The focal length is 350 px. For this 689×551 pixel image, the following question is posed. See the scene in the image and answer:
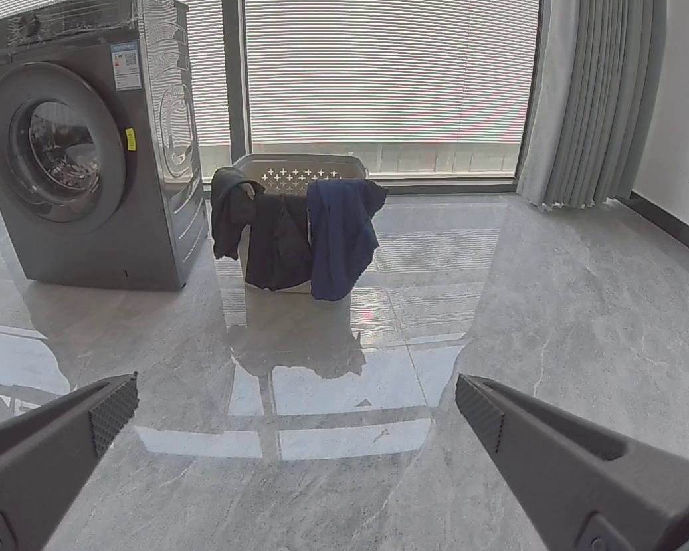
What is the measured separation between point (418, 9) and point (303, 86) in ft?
2.088

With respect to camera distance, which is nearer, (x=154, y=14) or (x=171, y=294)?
(x=154, y=14)

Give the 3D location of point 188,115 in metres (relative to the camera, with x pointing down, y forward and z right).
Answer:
(-0.494, 0.933, -0.487)

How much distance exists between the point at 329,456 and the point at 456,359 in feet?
1.291

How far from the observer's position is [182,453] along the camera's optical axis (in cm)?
60.8

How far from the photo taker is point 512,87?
60.28 inches

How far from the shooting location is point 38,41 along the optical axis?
1.588ft

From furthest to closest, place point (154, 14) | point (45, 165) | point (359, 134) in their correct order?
point (359, 134) → point (45, 165) → point (154, 14)

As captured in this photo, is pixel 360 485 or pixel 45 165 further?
pixel 45 165

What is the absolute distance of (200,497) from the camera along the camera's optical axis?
54.7 centimetres

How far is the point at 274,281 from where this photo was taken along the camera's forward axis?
0.943 m

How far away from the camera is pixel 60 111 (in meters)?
0.637

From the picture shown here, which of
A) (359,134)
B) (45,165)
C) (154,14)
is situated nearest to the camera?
(154,14)

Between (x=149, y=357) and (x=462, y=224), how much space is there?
126.3 cm

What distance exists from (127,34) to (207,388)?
0.822 metres

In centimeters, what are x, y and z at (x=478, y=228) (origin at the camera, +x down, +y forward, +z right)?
(-18.1, 143.5, 56.8)

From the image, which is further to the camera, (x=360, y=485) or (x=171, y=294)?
(x=171, y=294)

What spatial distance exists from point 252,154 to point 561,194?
1.486 m

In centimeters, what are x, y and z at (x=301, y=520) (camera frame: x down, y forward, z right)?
(42.5, 54.4, -5.8)

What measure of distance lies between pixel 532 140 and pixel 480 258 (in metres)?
0.751

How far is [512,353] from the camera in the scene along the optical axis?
88.2cm

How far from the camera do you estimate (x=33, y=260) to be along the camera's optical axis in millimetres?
850

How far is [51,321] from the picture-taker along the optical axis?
0.808m
